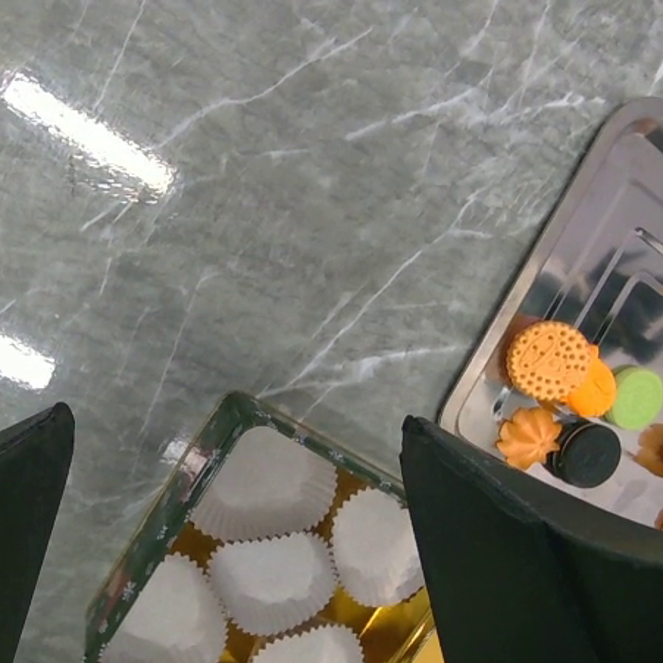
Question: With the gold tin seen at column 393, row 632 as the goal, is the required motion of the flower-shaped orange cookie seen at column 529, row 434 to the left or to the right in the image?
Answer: left

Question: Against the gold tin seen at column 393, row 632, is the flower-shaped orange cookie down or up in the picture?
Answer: up

